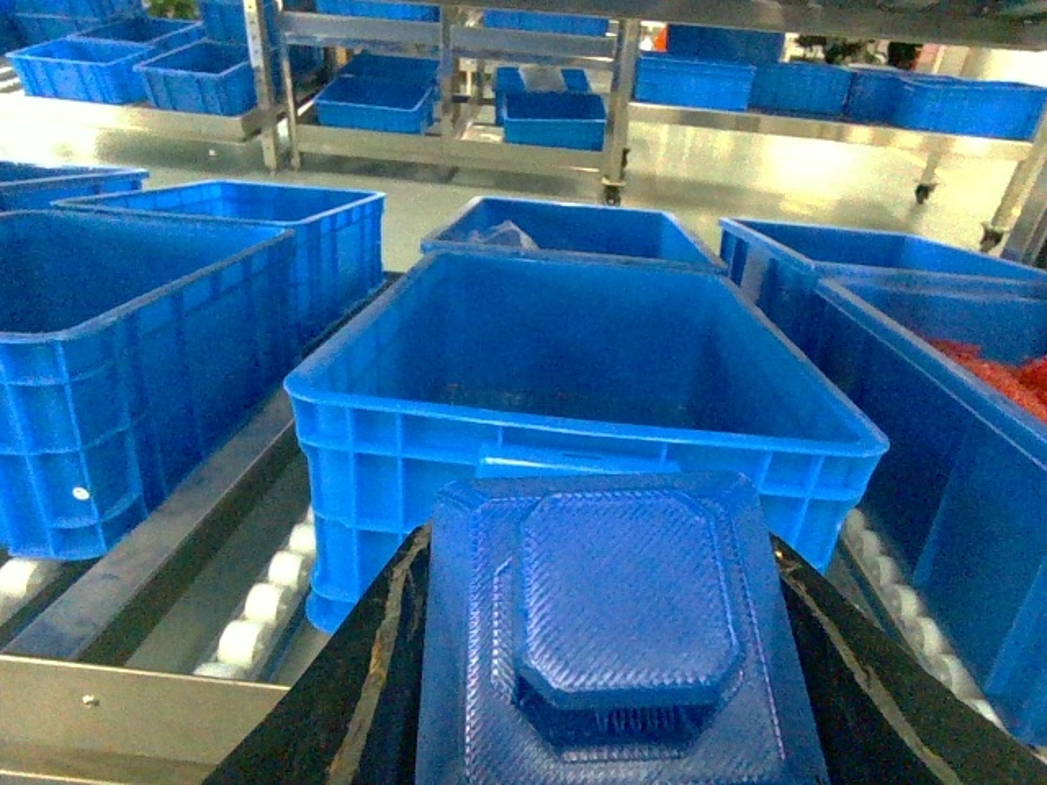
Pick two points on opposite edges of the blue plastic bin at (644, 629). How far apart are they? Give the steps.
Physical size ≈ 4.1 cm
Edges: (426, 629), (789, 629)
Size in pixels = 789 - 426 = 363 px
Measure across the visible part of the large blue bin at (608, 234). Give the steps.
Physical size ≈ 34.8 cm
Edges: (448, 224), (701, 241)
Size in pixels = sqrt((701 - 448)^2 + (241 - 224)^2) = 254 px
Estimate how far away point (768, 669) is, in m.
0.071
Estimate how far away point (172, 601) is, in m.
0.445
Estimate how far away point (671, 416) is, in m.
0.753
